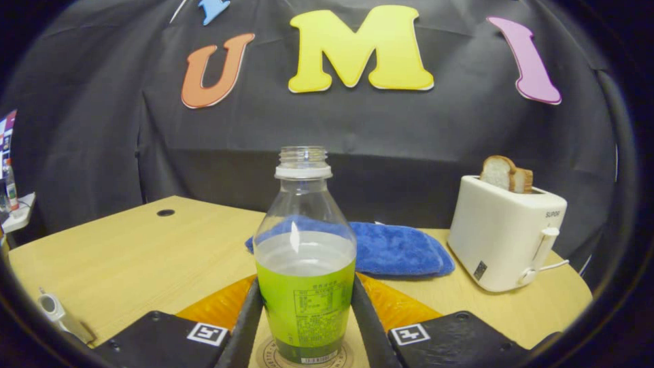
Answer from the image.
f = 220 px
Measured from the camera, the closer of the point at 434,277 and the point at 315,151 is the point at 315,151.
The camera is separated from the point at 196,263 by 281 mm.
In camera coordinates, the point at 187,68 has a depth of 603 mm.
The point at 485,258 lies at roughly 244 mm from the camera.
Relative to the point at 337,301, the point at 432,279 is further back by 175 mm.
